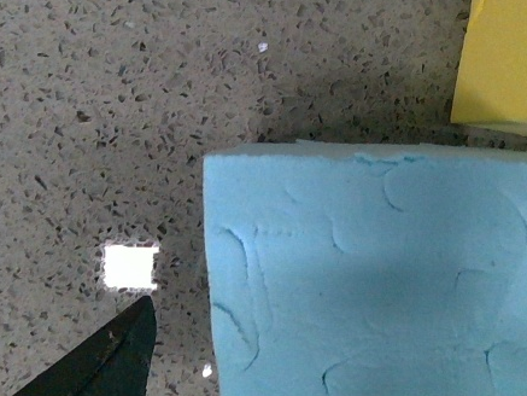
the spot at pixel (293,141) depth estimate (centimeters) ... 12.8
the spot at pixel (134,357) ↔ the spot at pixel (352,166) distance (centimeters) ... 5.1
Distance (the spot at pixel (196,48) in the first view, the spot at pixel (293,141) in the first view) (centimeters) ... 3.5
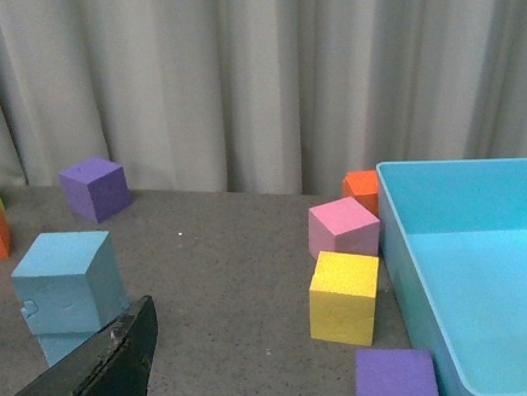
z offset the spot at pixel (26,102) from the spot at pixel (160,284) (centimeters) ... 12.9
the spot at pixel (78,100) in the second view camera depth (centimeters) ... 68.3
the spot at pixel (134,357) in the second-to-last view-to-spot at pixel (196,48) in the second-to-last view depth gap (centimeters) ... 4.0
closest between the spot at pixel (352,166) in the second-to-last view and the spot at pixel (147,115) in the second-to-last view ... spot at pixel (352,166) in the second-to-last view
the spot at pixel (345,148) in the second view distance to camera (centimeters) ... 69.2
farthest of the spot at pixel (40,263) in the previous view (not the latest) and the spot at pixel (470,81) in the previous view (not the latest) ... spot at pixel (40,263) in the previous view (not the latest)
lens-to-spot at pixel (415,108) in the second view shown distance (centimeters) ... 68.2
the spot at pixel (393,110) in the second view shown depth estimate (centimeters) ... 67.9
